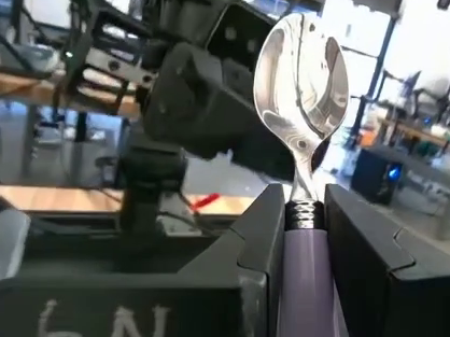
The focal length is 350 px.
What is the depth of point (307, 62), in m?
0.110
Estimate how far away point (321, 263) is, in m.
0.090
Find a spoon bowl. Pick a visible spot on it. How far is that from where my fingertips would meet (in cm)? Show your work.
Where the fingertips would meet: pixel (311, 201), depth: about 10.9 cm
Spoon bowl: pixel (301, 68), depth: about 10.9 cm
Forward = object depth - fingertip depth = 10.9 - 10.9 = 0.0 cm
Right of the fingertips: about -0.3 cm
Down from the fingertips: about -4.1 cm
Straight-line distance = sqrt(forward^2 + right^2 + down^2) = sqrt(0.0^2 + (-0.3)^2 + (-4.1)^2) = 4.1 cm
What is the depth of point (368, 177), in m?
3.509
